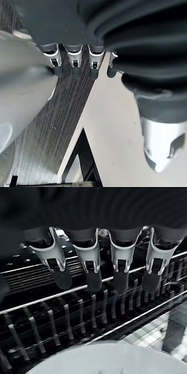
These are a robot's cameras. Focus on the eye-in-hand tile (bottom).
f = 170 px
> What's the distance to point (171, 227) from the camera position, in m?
About 0.069 m.
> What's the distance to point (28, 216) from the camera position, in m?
About 0.066 m.
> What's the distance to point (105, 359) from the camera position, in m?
About 0.149 m.
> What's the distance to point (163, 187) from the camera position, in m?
About 0.055 m.
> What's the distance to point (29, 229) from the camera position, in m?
About 0.078 m.
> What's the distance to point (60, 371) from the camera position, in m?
About 0.153 m.
